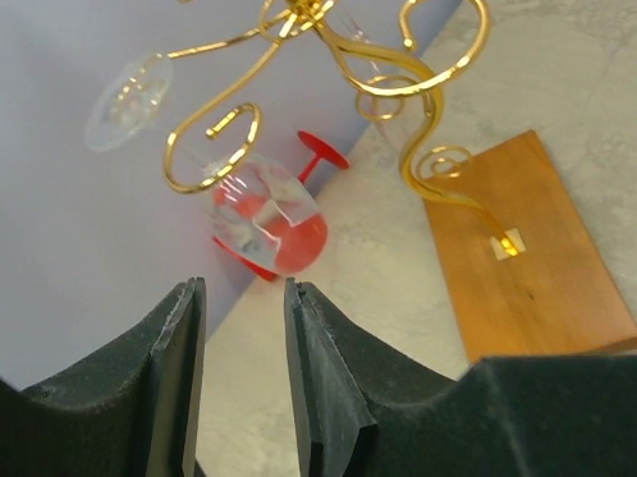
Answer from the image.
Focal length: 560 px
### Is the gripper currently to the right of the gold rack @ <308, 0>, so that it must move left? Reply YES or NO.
NO.

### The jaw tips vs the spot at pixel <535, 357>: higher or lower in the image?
Higher.

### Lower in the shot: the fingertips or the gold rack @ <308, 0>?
The fingertips.

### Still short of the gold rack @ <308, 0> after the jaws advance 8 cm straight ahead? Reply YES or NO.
YES.

